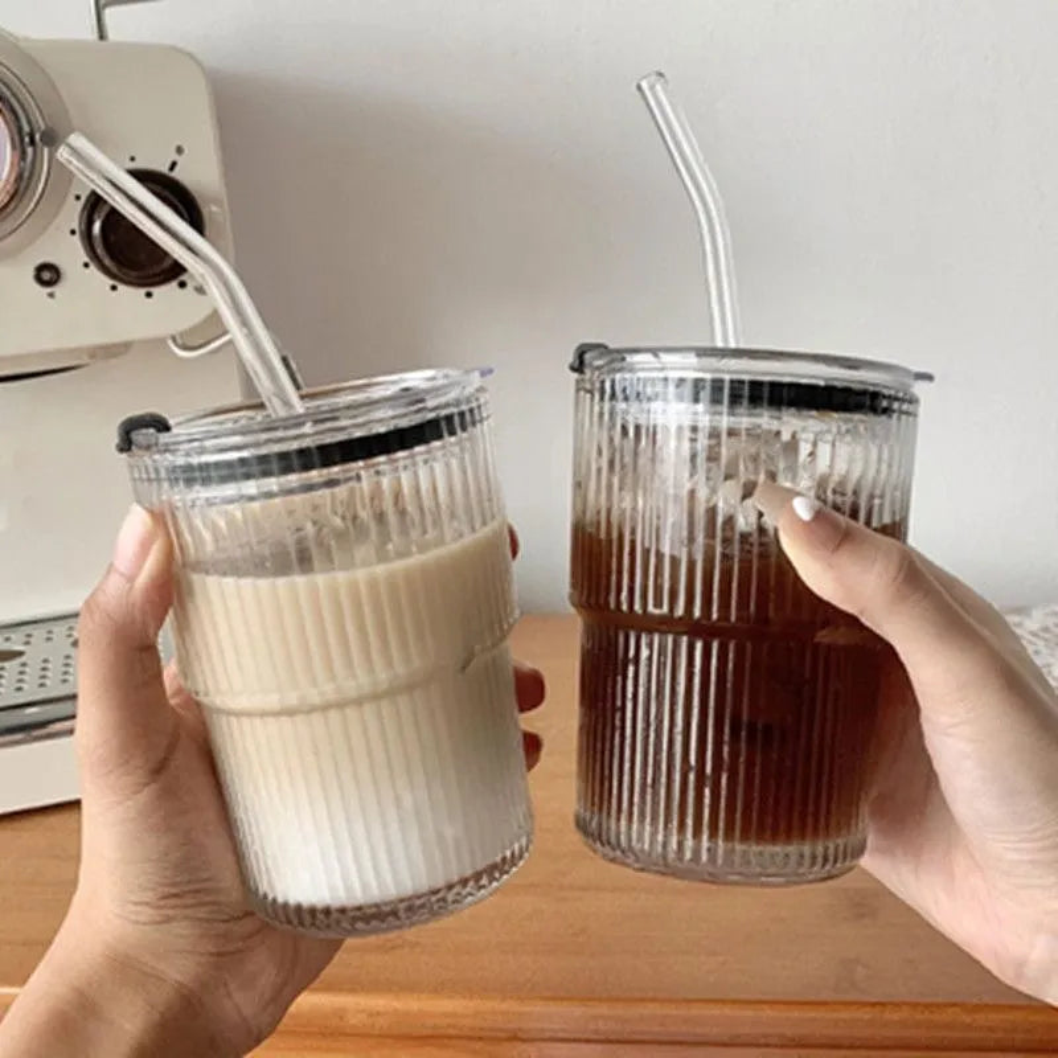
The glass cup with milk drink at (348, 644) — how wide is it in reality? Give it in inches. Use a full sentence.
Width-wise, the glass cup with milk drink at (348, 644) comes in at 3.2 inches.

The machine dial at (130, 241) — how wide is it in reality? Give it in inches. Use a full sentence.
Width-wise, the machine dial at (130, 241) comes in at 1.5 inches.

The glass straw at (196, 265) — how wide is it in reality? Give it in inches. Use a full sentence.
Width-wise, the glass straw at (196, 265) comes in at 0.3 inches.

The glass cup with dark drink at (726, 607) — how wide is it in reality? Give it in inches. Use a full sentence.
Width-wise, the glass cup with dark drink at (726, 607) comes in at 3.1 inches.

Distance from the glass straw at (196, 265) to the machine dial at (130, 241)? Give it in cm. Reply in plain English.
Straight-line distance, the machine dial at (130, 241) to the glass straw at (196, 265): 12.0 centimetres.

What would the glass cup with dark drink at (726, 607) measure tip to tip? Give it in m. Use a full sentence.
End to end, the glass cup with dark drink at (726, 607) spans about 0.132 metres.

